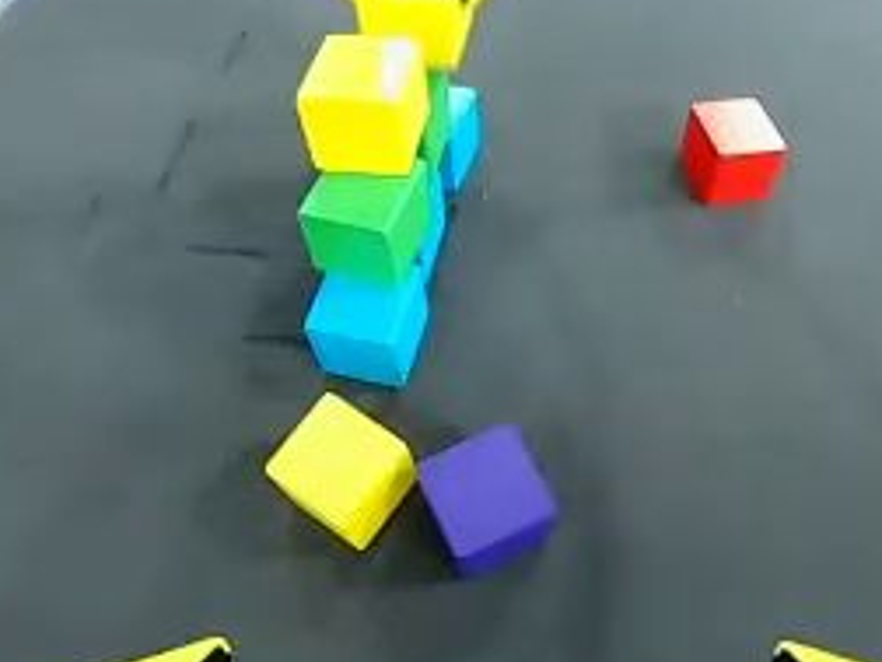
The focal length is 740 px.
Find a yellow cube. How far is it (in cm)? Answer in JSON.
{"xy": [344, 471], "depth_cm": 20.3}
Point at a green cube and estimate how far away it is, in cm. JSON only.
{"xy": [362, 218], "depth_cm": 20.5}
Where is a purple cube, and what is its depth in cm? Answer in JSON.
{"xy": [491, 506], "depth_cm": 19.8}
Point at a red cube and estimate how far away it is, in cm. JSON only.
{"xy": [733, 148], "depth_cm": 25.5}
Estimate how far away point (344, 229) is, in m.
0.207
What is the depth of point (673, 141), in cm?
29.7
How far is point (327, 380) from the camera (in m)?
0.248
